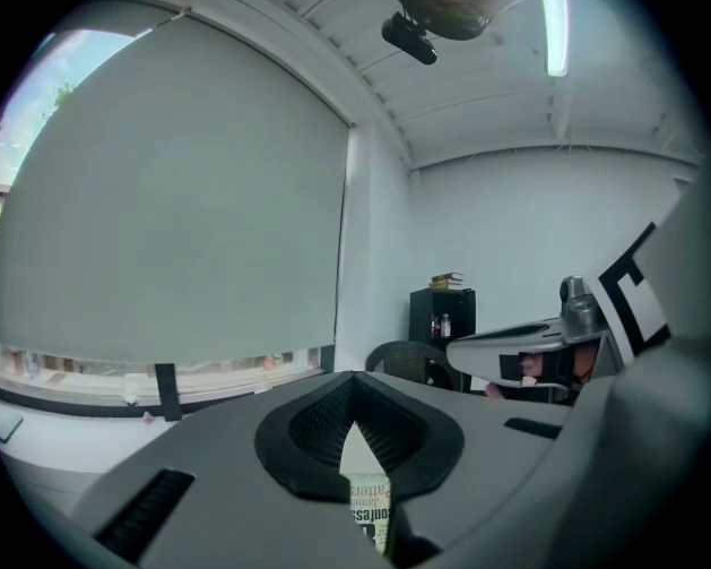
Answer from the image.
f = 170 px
- Tell me which of the surface at (x=419, y=353) and the surface at (x=228, y=209) is more distant from the lens. Tell me briefly.
- Probably the surface at (x=419, y=353).
- i need the depth for the surface at (x=433, y=145)
In cm, please. Tell me briefly.
- 182.3 centimetres, roughly.
- What's the depth of the surface at (x=339, y=268) in this frame (cm)? Tell me briefly.
- 118.9 centimetres.
- Depth of the surface at (x=227, y=169) from the viewer (cm)? Tell me briefly.
- About 58.4 centimetres.
- Is the surface at (x=398, y=295) located more distant from the camera compared to the surface at (x=337, y=210)?
- yes
- I want to know how far the surface at (x=419, y=353) is from the surface at (x=337, y=210). In cm, please. Tell me briefly.
- roughly 116.2 centimetres
- In the actual world, the surface at (x=398, y=295) is how far from the surface at (x=227, y=169) (cm)? Tell me briefly.
- Approximately 142.6 centimetres.
